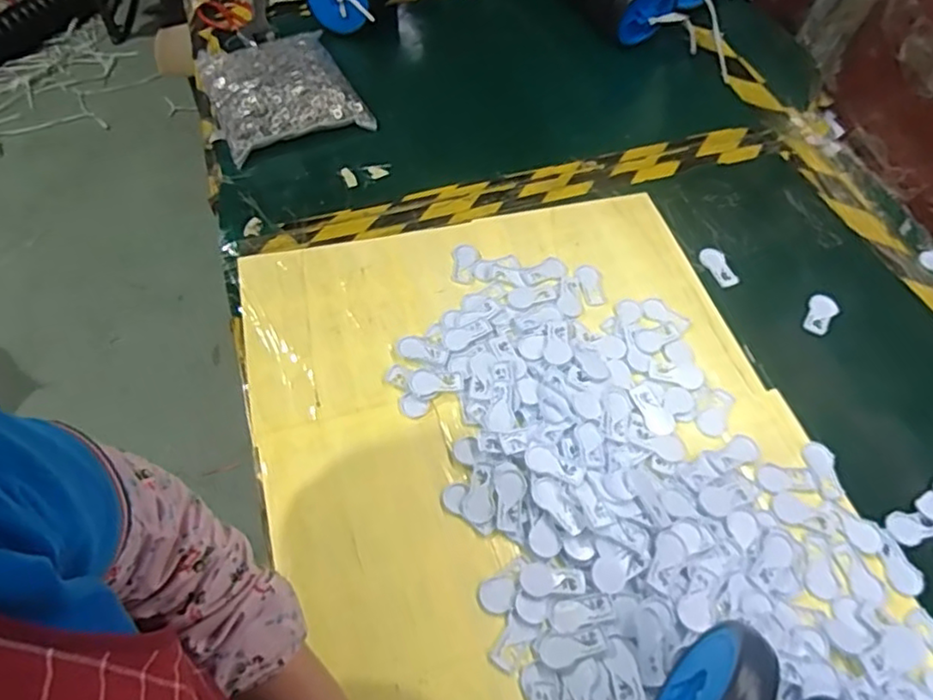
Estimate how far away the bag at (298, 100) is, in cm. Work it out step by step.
Edge pixels: (210, 114), (345, 77)
Actual size: about 23.3 cm
Size in the image = sqrt((345 - 210)^2 + (114 - 77)^2) = 140 px
Focal length: about 640 px
Depth = focal length * actual size / size in the image = 640 * 23.3 / 140 = 106.5 cm
